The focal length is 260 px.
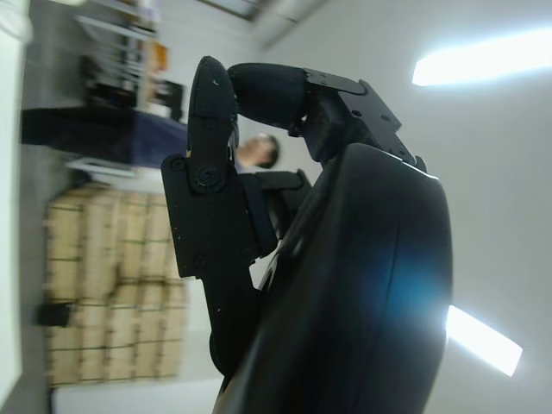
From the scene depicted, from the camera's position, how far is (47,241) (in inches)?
104.05

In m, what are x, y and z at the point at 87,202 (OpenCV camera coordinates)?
(-1.941, -0.018, 2.774)

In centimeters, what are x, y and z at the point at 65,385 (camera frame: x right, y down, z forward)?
(-241.9, 216.1, 301.5)

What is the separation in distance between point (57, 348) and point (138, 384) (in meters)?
1.07

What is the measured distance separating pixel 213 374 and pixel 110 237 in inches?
87.72

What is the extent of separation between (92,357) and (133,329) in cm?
55.2

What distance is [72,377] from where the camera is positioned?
2.99 m

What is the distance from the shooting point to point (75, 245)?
274.8 centimetres

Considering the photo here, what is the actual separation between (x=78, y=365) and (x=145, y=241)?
1599mm

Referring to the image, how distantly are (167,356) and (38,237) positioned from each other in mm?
2069

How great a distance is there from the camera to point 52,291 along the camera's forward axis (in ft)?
9.03

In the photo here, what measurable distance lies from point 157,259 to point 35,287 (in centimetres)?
120.4

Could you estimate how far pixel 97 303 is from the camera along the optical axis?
2930 mm

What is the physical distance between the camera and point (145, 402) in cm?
319.6

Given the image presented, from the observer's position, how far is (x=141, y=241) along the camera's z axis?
3217mm

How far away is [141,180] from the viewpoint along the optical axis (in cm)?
324.3

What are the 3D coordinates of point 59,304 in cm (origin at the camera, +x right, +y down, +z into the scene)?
(-225.4, 107.6, 275.9)

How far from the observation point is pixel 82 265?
2815mm
